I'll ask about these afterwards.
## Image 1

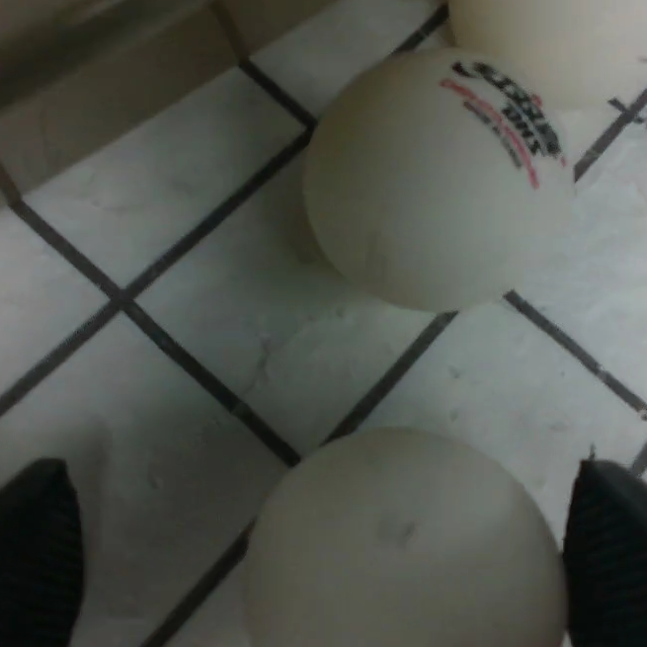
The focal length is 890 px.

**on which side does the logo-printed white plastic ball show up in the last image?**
right

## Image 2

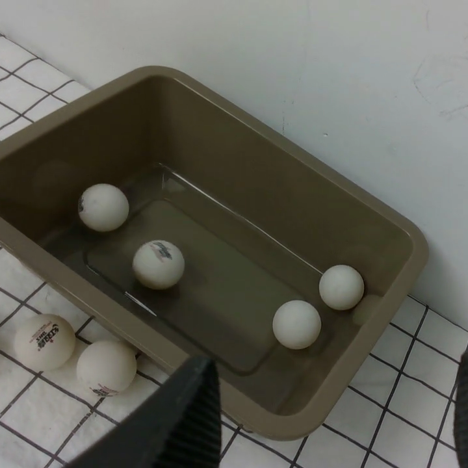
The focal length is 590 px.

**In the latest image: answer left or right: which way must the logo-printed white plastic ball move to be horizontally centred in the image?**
right

